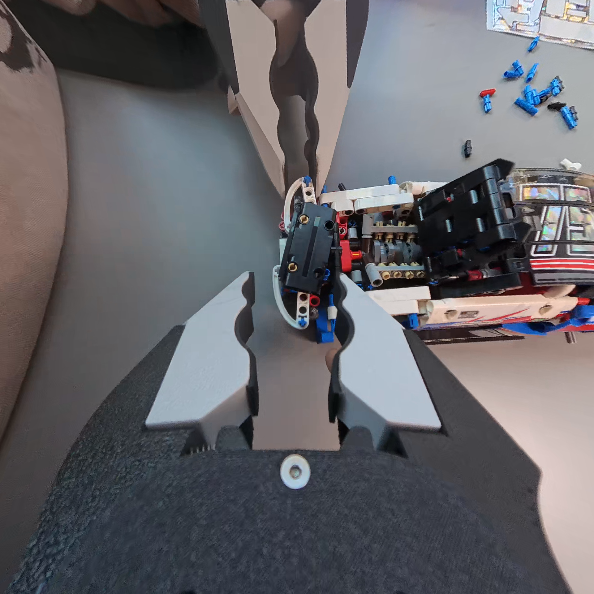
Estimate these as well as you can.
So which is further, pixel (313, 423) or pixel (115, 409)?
pixel (313, 423)
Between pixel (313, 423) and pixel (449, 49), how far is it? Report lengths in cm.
39.3
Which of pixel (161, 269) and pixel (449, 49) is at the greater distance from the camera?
pixel (449, 49)
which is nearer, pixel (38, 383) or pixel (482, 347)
pixel (38, 383)
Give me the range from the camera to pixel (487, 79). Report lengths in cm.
26.0
